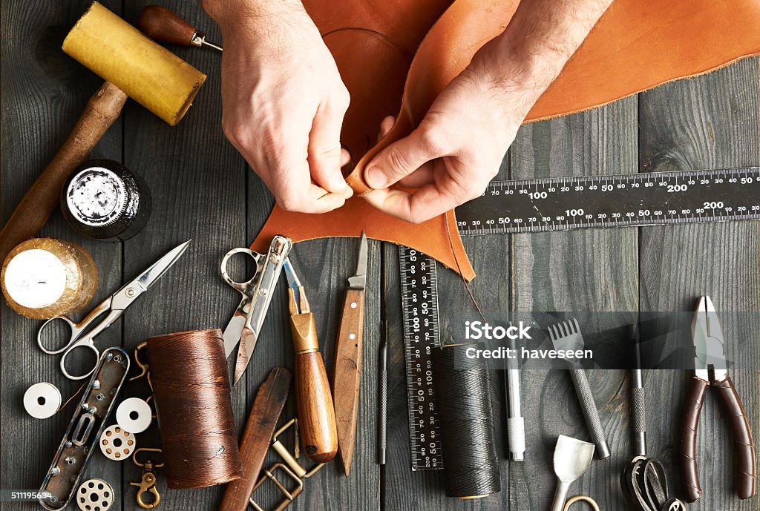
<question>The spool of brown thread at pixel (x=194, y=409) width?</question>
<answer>50 mm.</answer>
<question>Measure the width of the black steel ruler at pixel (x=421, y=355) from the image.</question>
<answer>28 mm.</answer>
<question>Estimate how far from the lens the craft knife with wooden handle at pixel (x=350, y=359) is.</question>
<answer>614 mm.</answer>
